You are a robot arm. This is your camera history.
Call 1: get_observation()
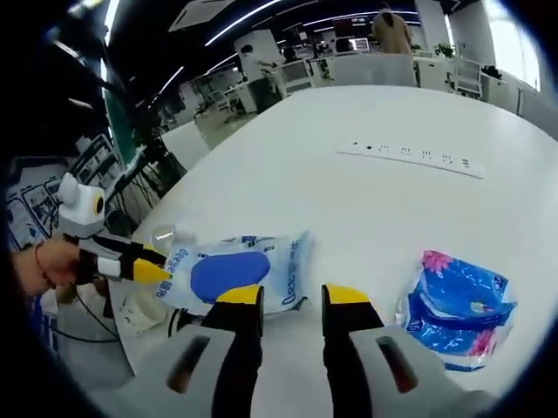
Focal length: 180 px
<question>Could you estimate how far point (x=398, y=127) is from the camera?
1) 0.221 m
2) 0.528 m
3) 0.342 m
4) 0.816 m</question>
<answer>3</answer>
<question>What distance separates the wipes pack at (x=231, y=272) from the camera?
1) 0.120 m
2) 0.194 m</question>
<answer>2</answer>
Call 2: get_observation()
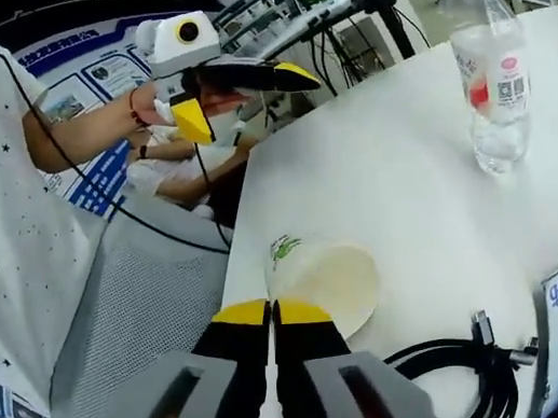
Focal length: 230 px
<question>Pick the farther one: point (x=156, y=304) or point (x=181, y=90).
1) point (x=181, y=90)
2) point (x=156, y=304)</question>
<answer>2</answer>
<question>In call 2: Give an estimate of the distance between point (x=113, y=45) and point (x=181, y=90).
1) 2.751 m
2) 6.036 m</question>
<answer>1</answer>
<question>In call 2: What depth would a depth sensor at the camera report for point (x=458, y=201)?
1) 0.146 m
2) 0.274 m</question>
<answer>1</answer>
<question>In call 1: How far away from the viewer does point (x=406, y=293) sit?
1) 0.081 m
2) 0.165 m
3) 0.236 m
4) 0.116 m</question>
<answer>4</answer>
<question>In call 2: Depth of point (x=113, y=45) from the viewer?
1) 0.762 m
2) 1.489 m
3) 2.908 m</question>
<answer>2</answer>
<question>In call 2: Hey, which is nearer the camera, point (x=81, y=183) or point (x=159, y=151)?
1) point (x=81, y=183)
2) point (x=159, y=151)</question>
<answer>2</answer>
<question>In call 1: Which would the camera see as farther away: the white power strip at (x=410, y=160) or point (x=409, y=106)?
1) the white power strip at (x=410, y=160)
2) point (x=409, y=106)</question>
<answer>2</answer>
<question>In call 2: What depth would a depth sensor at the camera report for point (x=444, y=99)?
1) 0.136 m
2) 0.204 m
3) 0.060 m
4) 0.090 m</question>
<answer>2</answer>
